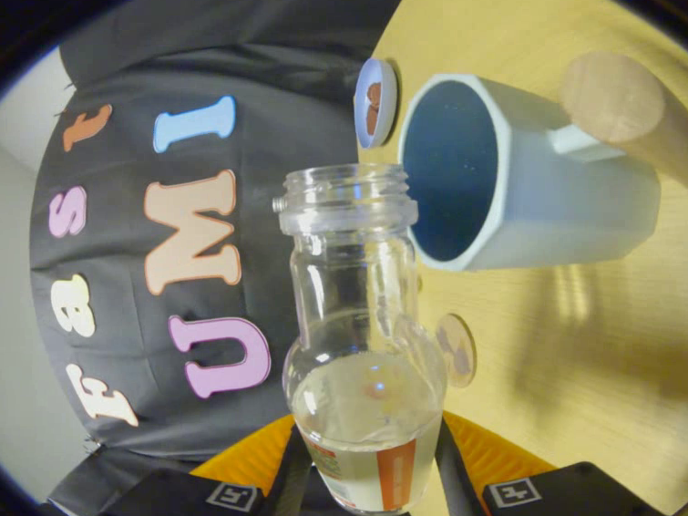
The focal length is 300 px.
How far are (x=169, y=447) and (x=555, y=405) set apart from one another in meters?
1.244

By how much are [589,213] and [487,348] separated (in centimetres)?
21.0

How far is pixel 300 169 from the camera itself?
0.786 m

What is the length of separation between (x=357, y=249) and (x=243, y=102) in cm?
91.5

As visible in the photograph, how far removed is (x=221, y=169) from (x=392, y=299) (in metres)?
0.836

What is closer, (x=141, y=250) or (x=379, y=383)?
(x=379, y=383)

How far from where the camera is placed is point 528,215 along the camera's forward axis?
75mm

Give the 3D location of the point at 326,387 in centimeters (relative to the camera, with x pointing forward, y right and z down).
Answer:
(8.7, -0.6, 4.7)

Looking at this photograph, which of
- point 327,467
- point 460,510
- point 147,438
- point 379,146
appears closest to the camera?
point 460,510

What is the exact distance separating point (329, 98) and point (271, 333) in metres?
0.791

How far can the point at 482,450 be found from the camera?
83 millimetres

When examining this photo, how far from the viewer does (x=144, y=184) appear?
0.757 m

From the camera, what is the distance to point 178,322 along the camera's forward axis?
0.772 m

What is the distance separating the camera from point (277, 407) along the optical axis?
0.800 m

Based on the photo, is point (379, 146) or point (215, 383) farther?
point (215, 383)

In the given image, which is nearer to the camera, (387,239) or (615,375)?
(387,239)

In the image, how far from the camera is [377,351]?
0.288 ft

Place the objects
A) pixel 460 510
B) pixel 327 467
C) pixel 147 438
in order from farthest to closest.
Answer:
pixel 147 438 → pixel 327 467 → pixel 460 510

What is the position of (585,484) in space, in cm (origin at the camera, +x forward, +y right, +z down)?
(3.8, 7.0, 7.4)

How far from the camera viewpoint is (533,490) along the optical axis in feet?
0.150

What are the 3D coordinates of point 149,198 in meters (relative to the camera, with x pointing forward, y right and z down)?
(0.761, -0.597, -0.231)

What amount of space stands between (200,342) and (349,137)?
79.2 centimetres

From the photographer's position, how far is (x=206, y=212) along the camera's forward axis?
77.6 centimetres
